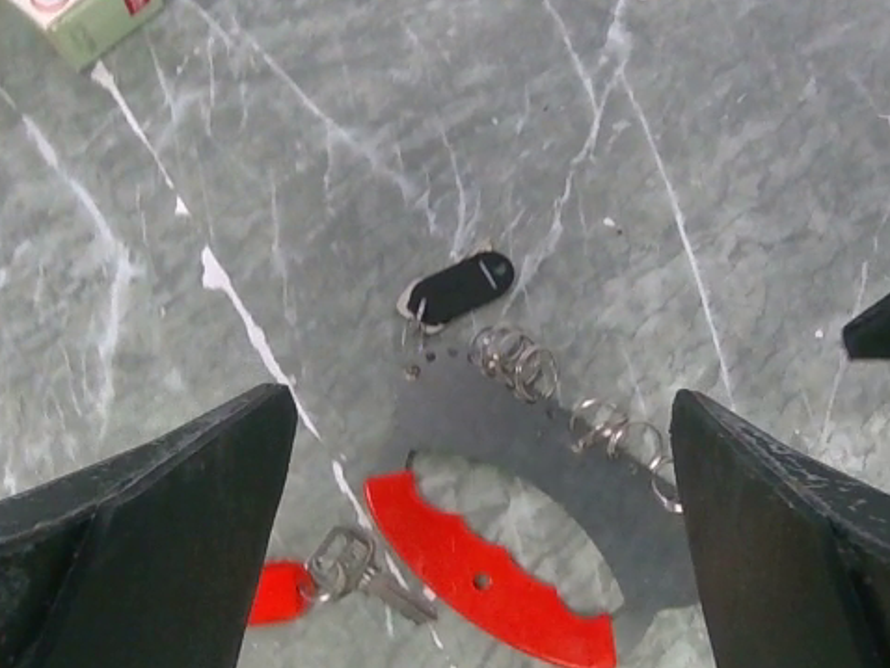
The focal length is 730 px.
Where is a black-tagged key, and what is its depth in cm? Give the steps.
Pixel: (462, 287)
Edges: (404, 318), (508, 261)
Apparent span = √((508 - 404)² + (318 - 261)²) = 119 px
Physical span ≈ 5.3 cm
Distance = focal length · physical span / apparent span = 730 · 5.3 / 119 = 32.5 cm
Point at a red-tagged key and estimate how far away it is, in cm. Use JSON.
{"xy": [336, 572], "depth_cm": 27.9}
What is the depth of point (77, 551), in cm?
6.8
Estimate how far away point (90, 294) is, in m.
0.31
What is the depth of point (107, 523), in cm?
8.0
